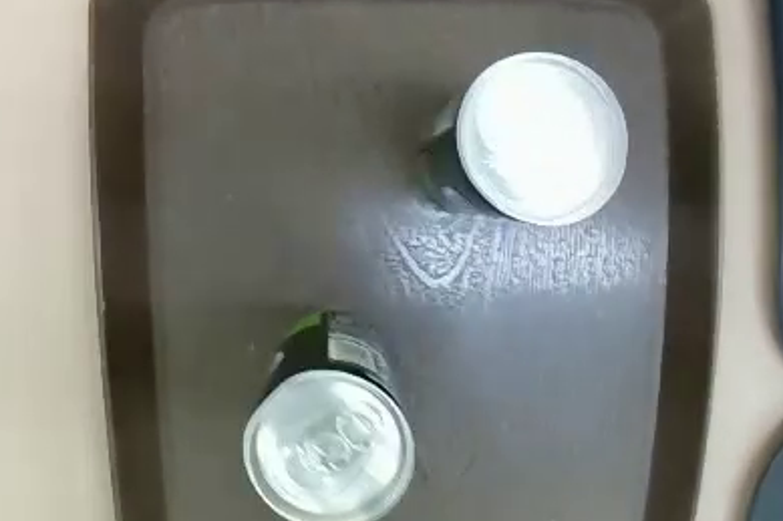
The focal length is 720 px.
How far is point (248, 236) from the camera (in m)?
0.324
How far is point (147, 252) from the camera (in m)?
0.327
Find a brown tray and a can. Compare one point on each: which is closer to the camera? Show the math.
Brown tray: pixel (270, 93), depth ≈ 30.9 cm
Can: pixel (329, 445), depth ≈ 22.5 cm
Comparison: 22.5 < 30.9
Answer: can
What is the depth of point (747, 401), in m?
0.344
